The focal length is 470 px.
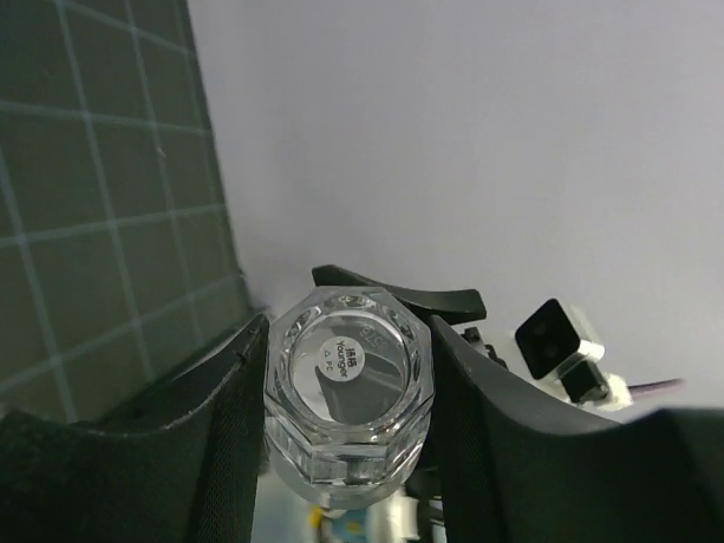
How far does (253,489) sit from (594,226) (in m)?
0.66

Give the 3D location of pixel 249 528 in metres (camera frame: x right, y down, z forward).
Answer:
(-0.030, 0.068, 0.120)

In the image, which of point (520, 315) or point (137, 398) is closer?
point (137, 398)

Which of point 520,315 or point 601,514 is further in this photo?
point 520,315

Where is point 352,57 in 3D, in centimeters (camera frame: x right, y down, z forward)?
(-1.4, -31.6, 68.4)

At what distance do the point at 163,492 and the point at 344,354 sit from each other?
0.07 meters

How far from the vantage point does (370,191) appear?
2.374 feet

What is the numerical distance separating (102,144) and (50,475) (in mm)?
510

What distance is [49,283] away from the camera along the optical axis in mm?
396

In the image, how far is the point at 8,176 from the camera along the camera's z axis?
371 millimetres

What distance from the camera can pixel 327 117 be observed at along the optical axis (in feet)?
2.33

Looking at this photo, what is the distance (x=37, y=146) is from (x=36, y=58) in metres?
0.08

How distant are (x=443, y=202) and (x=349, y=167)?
15.6 centimetres

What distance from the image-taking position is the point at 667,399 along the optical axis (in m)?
0.70

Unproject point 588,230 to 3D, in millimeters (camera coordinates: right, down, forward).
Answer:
(326, -59, 665)

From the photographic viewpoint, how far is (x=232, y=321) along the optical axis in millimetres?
691

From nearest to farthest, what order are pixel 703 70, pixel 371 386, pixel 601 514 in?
1. pixel 601 514
2. pixel 371 386
3. pixel 703 70

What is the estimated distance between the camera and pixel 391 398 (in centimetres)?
12.9

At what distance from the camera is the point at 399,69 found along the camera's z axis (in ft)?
2.21

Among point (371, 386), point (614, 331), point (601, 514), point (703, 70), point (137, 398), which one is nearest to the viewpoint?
point (601, 514)

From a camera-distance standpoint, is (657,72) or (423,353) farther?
(657,72)

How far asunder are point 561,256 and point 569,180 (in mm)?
111

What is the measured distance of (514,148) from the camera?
0.66 meters
